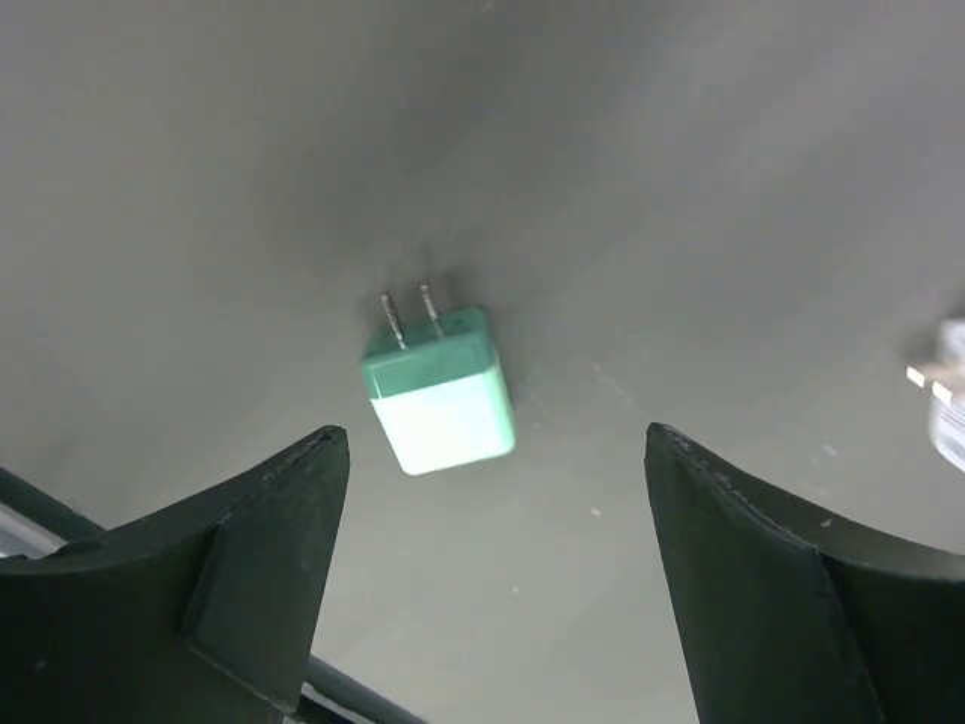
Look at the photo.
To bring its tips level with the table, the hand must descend 6.2 centimetres.
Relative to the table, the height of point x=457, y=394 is 2.7 centimetres.
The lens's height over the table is 19.0 centimetres.
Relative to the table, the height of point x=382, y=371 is 2.5 centimetres.
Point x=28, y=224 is 0.0 centimetres above the table.
